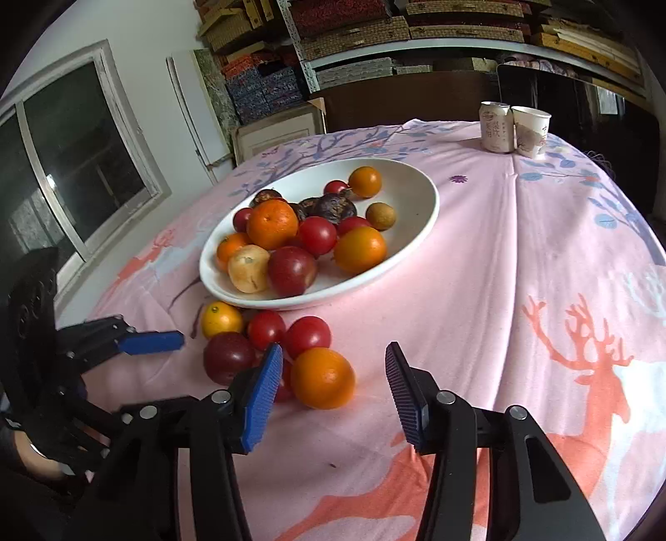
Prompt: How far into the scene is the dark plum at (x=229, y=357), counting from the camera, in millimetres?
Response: 154mm

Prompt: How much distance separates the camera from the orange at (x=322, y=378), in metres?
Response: 0.13m

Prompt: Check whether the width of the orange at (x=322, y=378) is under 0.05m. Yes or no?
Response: yes

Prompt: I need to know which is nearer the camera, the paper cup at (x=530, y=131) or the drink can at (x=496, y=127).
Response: the paper cup

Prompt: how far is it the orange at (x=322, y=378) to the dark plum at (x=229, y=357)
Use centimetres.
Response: 7cm

